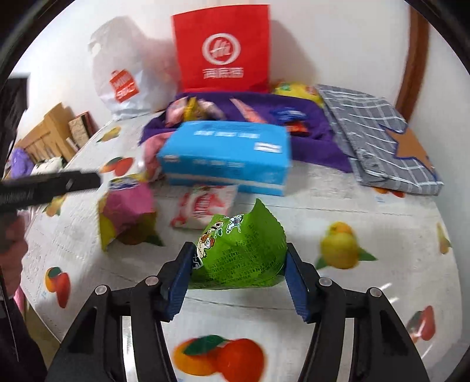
Turn the image a quarter turn anticlockwise: which of the blue tissue pack seen at (x=226, y=155) or the green snack packet seen at (x=239, y=252) is then nearer the right-hand edge? the green snack packet
Which direction should the green snack packet seen at (x=239, y=252) be pushed, away from the camera or toward the camera, so it ends up the same distance from the lens as the red-and-white packet seen at (x=205, y=208)? away from the camera
If a sonar at the camera pinged, whose echo would come back last, the blue tissue pack seen at (x=226, y=155) or the green snack packet seen at (x=239, y=252)? the blue tissue pack
